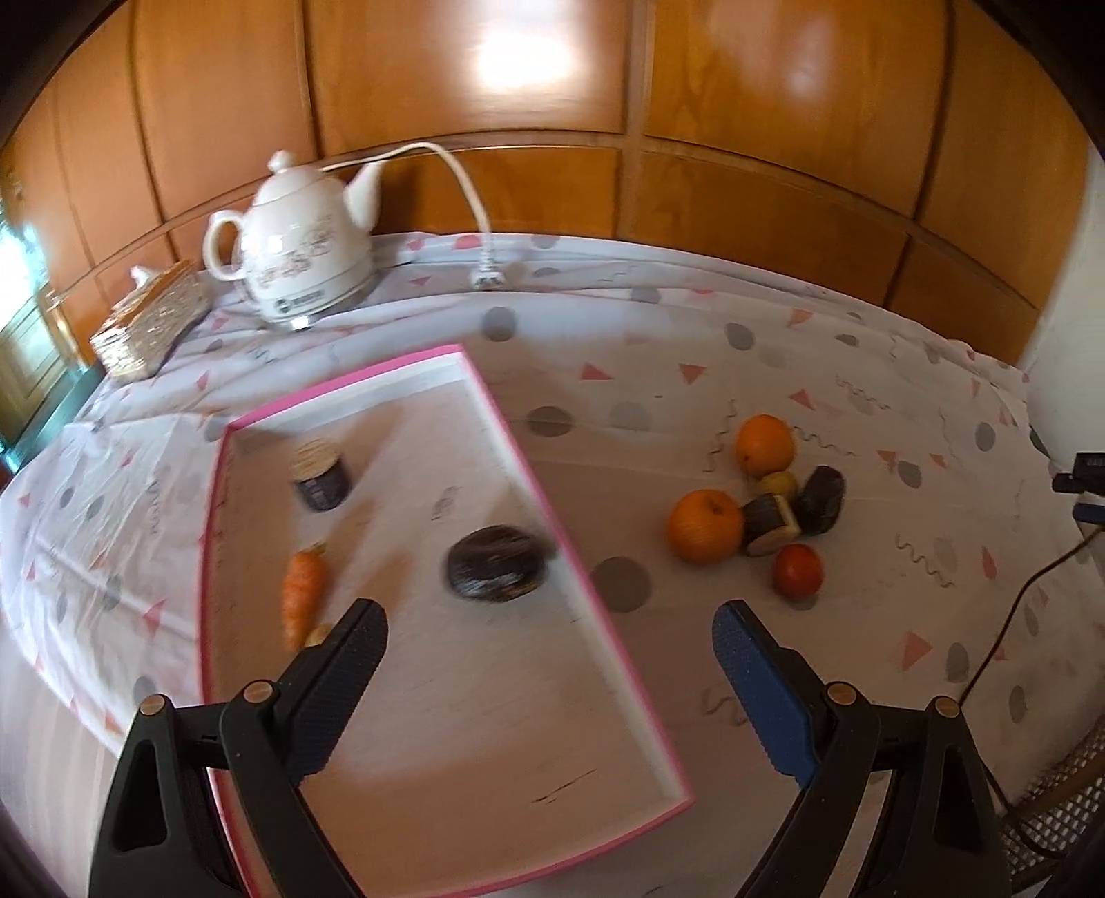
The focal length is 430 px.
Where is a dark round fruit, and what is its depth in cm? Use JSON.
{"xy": [494, 564], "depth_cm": 17.5}
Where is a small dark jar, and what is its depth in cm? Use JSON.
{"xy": [320, 474], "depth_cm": 21.2}
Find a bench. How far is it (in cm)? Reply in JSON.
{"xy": [691, 386], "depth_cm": 31.6}
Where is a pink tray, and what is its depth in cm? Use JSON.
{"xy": [553, 526], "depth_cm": 19.1}
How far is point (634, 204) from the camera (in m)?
0.411
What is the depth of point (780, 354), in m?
0.353
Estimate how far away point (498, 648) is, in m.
0.183
